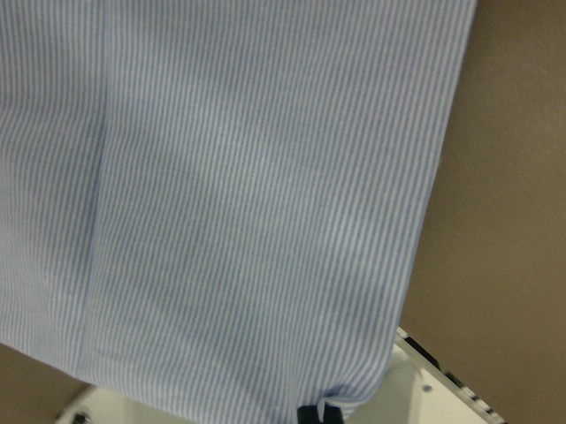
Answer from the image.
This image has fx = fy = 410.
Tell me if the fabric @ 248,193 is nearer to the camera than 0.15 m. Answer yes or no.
No

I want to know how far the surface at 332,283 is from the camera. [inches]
7.0 in

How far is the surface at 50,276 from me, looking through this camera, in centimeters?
22.1 cm

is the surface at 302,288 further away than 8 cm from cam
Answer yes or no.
Yes

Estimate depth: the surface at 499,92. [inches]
8.3 in

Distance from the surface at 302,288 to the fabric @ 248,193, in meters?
0.052 m

